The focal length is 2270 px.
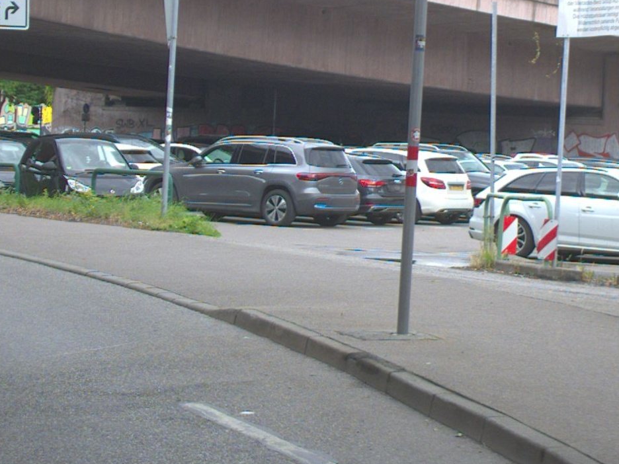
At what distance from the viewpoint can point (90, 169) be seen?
38156 mm

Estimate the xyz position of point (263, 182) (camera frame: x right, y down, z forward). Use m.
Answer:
(-0.88, -0.94, 43.47)

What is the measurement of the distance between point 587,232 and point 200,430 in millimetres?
22408

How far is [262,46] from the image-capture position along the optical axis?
223 ft

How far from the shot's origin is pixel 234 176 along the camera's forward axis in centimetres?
4392

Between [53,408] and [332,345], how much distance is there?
2642 mm

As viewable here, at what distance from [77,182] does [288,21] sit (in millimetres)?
32499

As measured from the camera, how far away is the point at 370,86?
7770 centimetres

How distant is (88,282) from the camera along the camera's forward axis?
21418 mm

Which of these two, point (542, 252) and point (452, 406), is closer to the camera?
point (452, 406)

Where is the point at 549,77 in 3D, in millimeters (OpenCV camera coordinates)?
(8421, -5393, 79621)

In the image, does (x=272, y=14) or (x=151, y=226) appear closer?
(x=151, y=226)

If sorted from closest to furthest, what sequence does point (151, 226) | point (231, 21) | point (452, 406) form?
point (452, 406) < point (151, 226) < point (231, 21)

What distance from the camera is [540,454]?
33.1 ft

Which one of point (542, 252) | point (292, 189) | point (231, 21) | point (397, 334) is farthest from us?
point (231, 21)

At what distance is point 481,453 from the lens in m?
10.8

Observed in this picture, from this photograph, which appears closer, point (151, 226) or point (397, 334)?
point (397, 334)

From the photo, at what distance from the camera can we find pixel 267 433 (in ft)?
38.1

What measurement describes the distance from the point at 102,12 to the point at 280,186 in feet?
65.4

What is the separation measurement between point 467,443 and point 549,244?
23.0 m

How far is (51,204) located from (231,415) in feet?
71.4

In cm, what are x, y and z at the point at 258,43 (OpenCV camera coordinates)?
(-152, -564, 6789)

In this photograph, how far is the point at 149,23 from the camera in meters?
63.6
